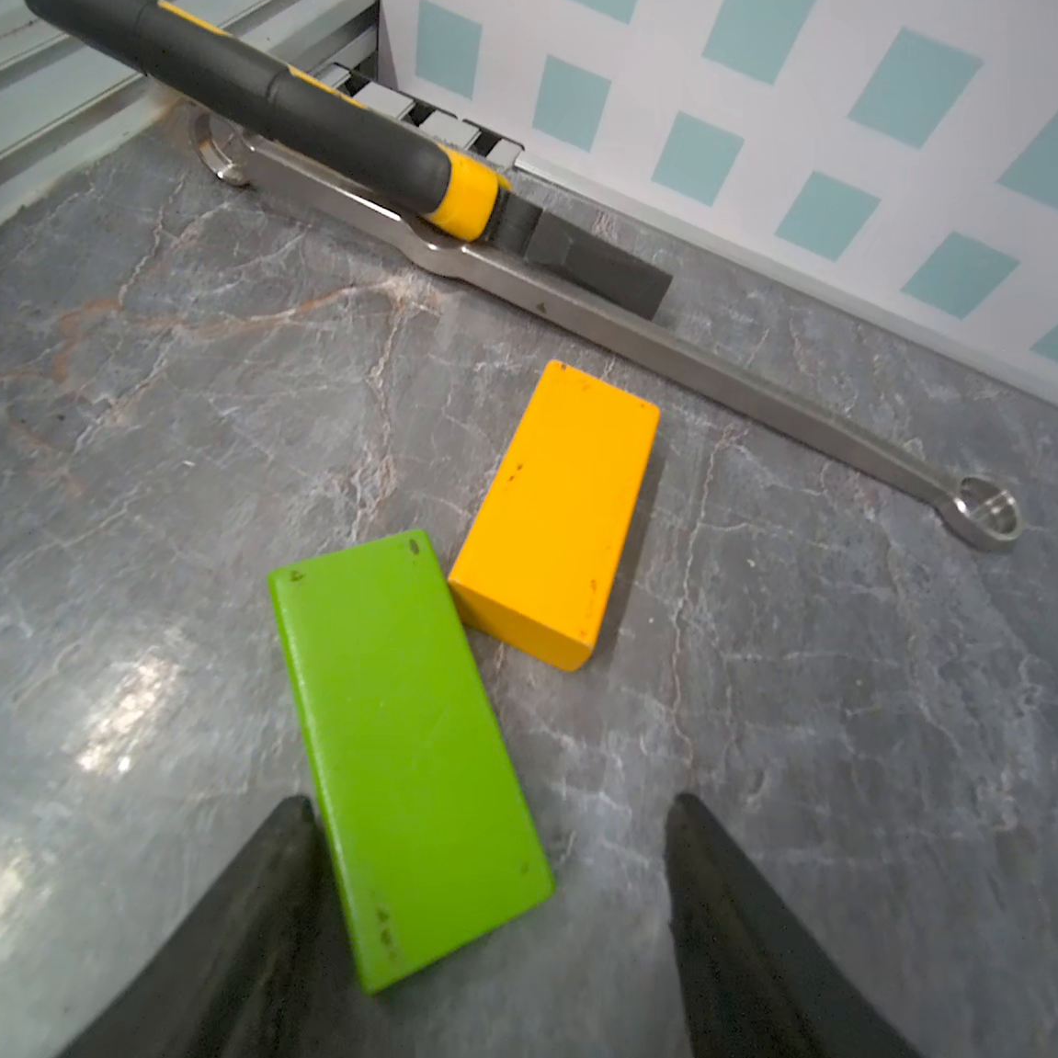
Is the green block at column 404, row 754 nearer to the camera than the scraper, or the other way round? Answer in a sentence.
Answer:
In the depth comparison of the scraper and the green block at column 404, row 754, the closer one is the green block.
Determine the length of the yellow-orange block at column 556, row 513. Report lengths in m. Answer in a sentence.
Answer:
The longest visible dimension of the yellow-orange block at column 556, row 513 is 0.062 m.
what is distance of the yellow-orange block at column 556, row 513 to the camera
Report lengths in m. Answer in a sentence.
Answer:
From the viewpoint of this photo, the yellow-orange block at column 556, row 513 is 0.124 m away.
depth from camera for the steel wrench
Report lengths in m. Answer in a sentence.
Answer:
The steel wrench sits 0.164 m from the camera.
